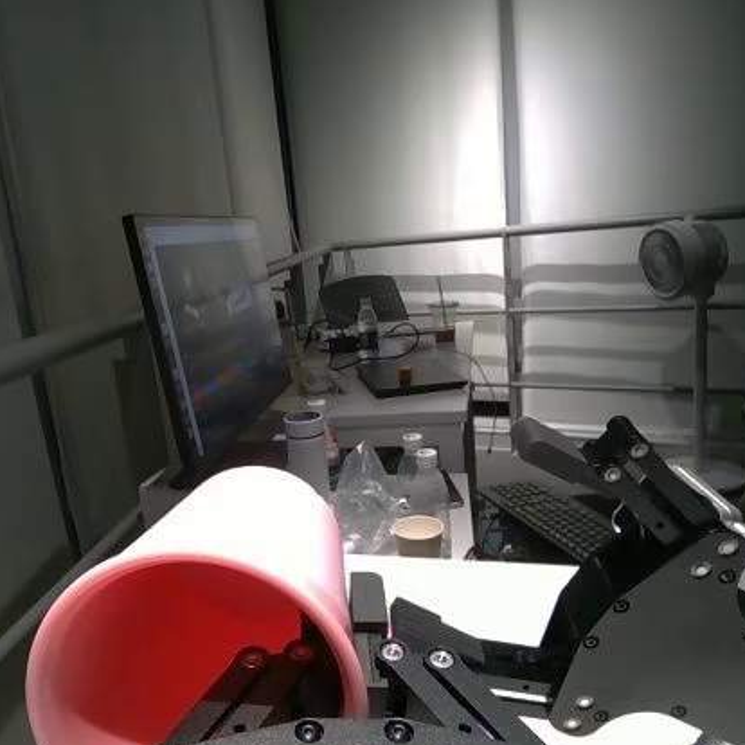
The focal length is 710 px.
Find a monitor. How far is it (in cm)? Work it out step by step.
Location: (211, 342)
Opposite edges: (188, 217), (238, 437)
Apparent size = √((238 − 188)² + (437 − 217)²) = 226 px
True size ≈ 35.2 cm
Depth = focal length × true size ÷ apparent size = 710 × 35.2 ÷ 226 = 110.6 cm
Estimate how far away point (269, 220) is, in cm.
280.1
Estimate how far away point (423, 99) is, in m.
2.854
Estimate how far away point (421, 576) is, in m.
0.717
